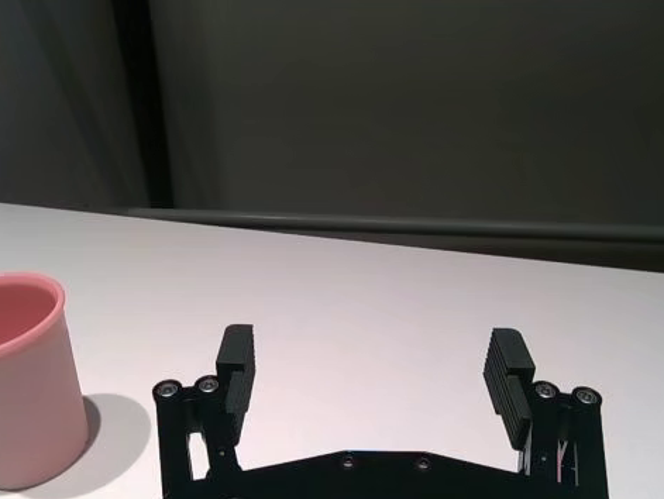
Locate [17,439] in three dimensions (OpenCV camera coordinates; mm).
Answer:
(-136, 82, 236)

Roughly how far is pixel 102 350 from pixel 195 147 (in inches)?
25.71

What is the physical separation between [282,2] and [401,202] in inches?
14.11

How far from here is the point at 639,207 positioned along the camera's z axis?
0.895 meters

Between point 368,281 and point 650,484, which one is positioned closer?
point 650,484

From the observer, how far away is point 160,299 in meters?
0.394

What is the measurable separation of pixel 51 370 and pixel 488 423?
0.213 metres

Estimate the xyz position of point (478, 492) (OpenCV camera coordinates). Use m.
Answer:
(0.029, 0.048, 0.107)

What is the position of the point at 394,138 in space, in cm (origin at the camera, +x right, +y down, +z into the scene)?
(9.9, -17.5, 89.0)

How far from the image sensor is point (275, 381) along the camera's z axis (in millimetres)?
318

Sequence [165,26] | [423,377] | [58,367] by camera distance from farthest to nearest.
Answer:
1. [165,26]
2. [423,377]
3. [58,367]

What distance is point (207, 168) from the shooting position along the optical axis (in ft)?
3.152

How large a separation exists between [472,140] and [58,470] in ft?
2.501

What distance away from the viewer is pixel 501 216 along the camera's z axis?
93.2cm

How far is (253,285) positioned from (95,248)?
0.494 ft

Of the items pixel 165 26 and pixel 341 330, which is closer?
pixel 341 330

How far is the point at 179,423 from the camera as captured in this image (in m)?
0.134

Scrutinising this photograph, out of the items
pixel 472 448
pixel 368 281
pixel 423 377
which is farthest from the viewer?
pixel 368 281

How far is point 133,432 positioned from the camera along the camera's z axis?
0.283 m

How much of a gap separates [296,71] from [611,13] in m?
0.450

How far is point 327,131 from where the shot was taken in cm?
89.9

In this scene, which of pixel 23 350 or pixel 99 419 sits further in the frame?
pixel 99 419

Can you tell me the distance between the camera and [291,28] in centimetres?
83.2
